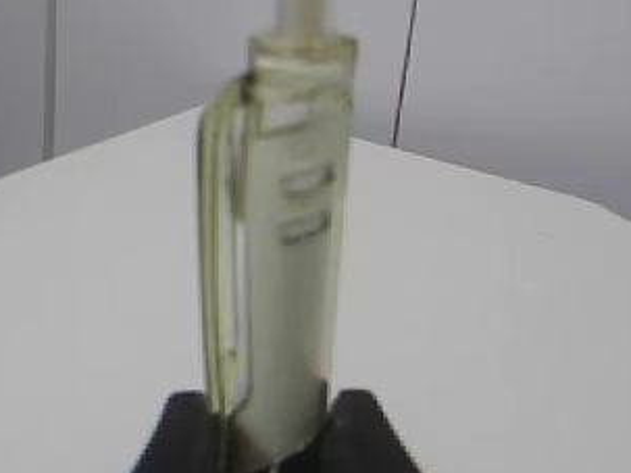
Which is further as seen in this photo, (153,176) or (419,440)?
(153,176)

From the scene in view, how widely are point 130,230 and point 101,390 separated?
219 millimetres

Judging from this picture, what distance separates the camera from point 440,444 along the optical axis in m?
0.548

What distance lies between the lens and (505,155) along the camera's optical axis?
3.264ft

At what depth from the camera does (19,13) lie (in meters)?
1.277

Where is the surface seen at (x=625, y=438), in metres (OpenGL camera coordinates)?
(0.168, -0.110, -0.569)

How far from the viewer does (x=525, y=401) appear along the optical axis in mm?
596

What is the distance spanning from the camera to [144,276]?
27.41 inches

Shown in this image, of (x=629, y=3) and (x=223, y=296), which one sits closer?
(x=223, y=296)

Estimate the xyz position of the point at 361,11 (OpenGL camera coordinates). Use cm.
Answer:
(4.5, 22.3, -101.0)

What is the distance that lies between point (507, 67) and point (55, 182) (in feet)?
1.412

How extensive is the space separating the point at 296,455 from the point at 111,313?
0.552 metres

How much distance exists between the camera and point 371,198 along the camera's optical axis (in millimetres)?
864

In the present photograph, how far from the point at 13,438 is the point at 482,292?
340 mm

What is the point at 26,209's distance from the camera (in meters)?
0.783

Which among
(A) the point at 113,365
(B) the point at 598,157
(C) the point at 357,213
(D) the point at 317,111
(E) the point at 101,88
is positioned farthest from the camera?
(E) the point at 101,88

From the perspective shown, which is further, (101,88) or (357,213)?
(101,88)

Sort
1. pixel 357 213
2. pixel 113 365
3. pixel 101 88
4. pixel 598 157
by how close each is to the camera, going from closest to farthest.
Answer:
1. pixel 113 365
2. pixel 357 213
3. pixel 598 157
4. pixel 101 88

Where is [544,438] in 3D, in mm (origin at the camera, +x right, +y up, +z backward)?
(123, -109, -562)

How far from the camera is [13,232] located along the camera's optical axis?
2.448ft

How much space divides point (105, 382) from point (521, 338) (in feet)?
0.871

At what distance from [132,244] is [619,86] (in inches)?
18.35

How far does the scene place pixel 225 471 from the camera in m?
0.109
